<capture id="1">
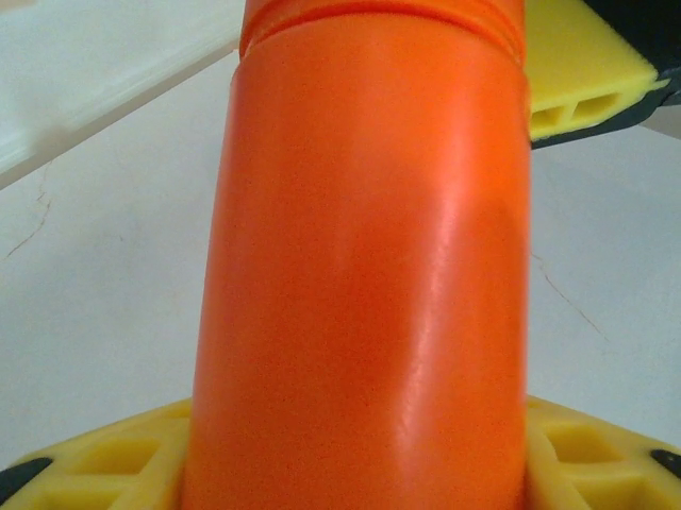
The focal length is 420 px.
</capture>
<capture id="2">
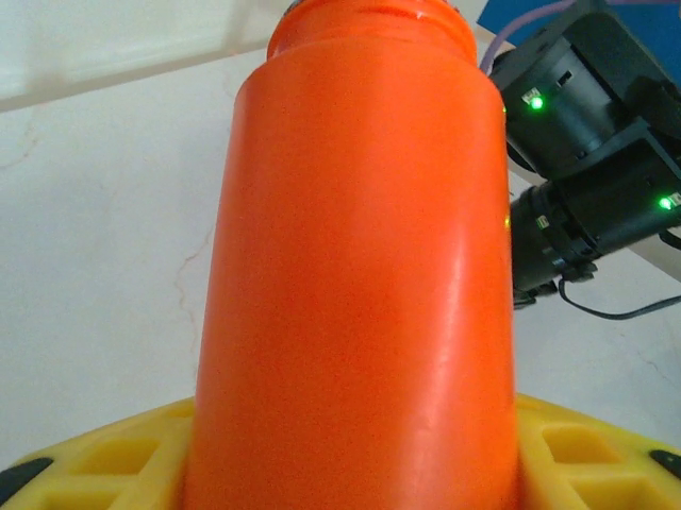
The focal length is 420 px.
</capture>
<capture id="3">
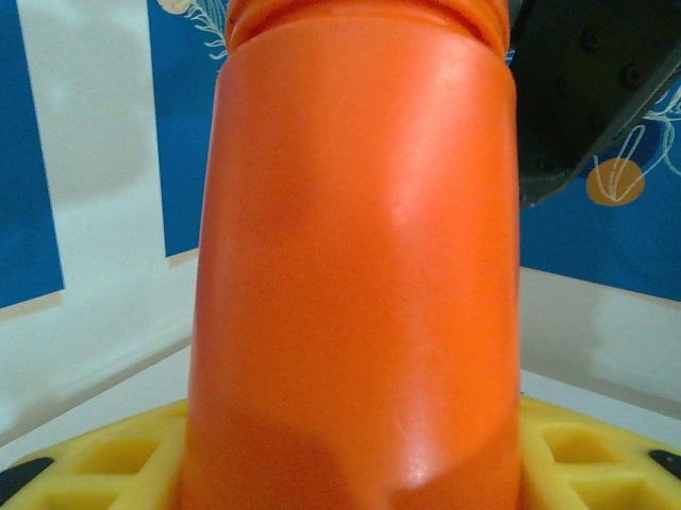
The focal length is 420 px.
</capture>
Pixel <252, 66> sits 6 cm from the camera.
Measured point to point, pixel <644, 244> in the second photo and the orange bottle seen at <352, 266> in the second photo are 70 cm apart.
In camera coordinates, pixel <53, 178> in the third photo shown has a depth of 40 cm.
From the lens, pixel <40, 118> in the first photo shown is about 37 cm away.
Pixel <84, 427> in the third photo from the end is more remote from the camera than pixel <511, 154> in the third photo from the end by 18 cm.
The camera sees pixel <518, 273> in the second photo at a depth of 26 cm.
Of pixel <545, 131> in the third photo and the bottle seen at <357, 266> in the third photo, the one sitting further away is pixel <545, 131> in the third photo.
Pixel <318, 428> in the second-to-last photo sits 5 cm from the camera.
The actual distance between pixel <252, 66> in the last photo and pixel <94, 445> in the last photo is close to 6 cm.
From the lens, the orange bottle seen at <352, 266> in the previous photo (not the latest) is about 6 cm away.
